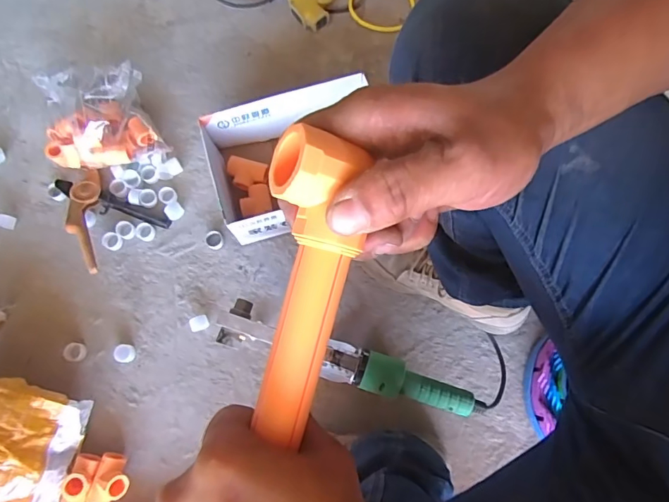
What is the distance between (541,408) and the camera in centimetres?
65.7

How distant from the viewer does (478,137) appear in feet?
0.627

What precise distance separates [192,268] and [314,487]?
629 millimetres

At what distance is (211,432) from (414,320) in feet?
1.873

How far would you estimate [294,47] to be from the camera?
87.3cm

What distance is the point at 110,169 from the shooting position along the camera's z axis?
79.7cm

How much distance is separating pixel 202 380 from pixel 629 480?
0.576 meters

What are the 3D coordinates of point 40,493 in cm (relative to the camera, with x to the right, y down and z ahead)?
(-40.4, 33.2, 63.9)

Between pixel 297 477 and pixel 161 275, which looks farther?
pixel 161 275

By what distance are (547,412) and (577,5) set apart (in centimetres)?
55.7

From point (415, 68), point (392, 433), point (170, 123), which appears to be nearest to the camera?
point (415, 68)

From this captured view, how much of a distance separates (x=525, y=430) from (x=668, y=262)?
432 mm

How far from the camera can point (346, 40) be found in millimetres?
880

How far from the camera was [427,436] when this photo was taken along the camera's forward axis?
69.6cm

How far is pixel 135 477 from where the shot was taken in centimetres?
68.3

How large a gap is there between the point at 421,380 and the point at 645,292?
32.1cm

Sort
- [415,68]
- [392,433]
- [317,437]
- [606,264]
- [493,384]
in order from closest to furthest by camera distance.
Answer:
[317,437], [415,68], [606,264], [392,433], [493,384]

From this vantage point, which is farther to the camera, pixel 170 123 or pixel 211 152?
pixel 170 123

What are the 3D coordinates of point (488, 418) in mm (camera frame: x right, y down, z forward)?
(236, 256, 711)

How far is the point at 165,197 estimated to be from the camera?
79.9cm

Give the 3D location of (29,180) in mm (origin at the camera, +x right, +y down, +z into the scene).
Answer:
(-539, -125, 823)

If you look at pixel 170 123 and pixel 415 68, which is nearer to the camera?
pixel 415 68

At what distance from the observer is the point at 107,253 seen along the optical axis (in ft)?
2.602
